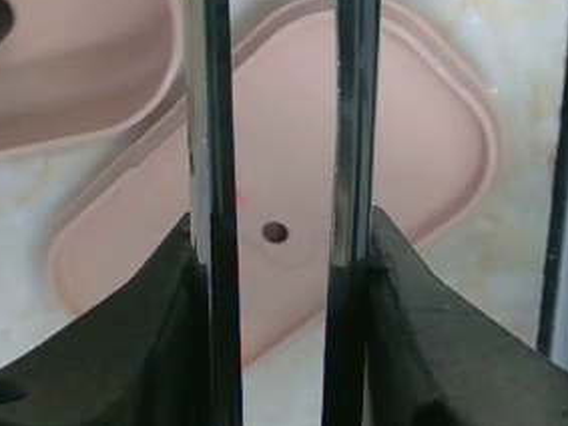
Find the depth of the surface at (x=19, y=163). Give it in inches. 13.1in
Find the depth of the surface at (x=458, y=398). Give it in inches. 2.9in
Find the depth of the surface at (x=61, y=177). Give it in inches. 13.2in
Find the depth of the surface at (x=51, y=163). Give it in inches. 13.1in
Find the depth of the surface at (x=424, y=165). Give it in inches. 12.2in
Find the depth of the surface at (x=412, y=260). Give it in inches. 4.8in
